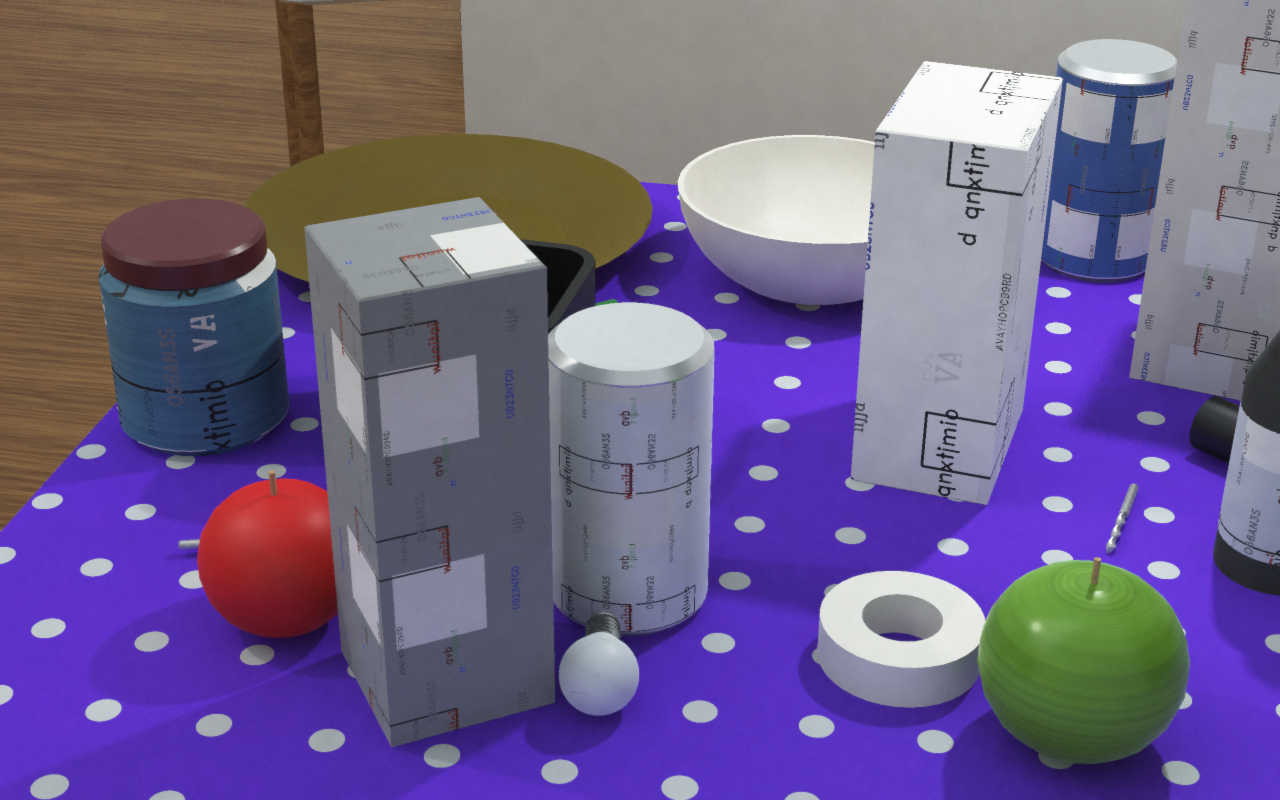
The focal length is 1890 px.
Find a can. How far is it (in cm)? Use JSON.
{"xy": [1107, 158], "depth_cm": 102.0}
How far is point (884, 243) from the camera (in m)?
0.812
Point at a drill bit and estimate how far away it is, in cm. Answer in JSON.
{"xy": [1122, 516], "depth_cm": 84.1}
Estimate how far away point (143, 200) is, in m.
2.711
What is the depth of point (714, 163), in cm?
107.8
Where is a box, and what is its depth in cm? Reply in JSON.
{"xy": [952, 277], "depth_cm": 80.8}
